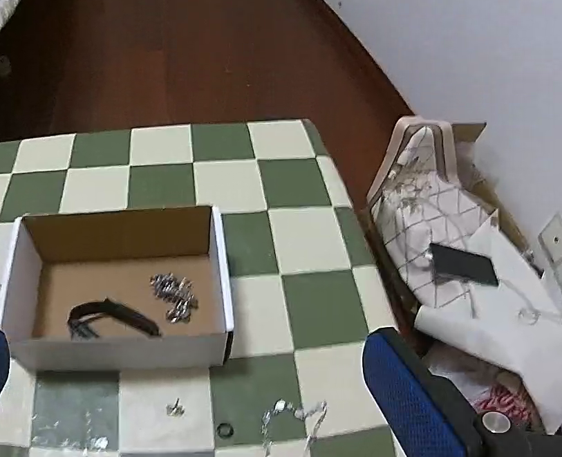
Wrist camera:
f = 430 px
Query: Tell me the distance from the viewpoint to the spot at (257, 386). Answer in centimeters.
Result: I'd estimate 34.1 cm.
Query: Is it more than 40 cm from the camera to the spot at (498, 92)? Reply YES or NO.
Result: YES
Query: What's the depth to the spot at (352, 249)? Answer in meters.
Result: Maybe 0.445 m.
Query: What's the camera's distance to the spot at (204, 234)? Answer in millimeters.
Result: Around 389 mm.
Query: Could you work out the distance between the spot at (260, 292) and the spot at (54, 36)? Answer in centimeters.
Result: Roughly 163.7 cm in a straight line.
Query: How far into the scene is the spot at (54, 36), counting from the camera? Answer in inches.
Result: Maybe 57.4 in.
